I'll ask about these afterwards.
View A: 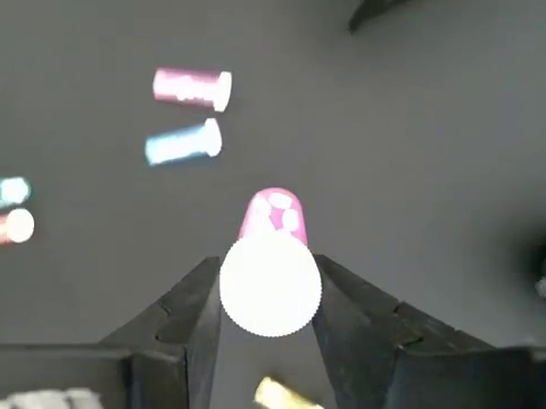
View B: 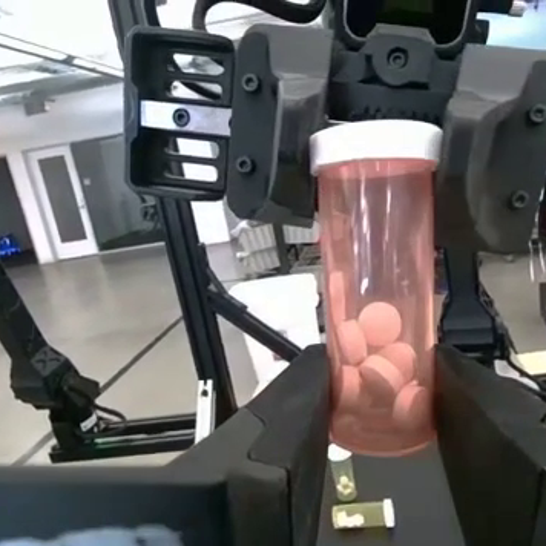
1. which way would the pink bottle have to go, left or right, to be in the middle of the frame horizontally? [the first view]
right
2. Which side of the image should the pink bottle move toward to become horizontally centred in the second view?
left
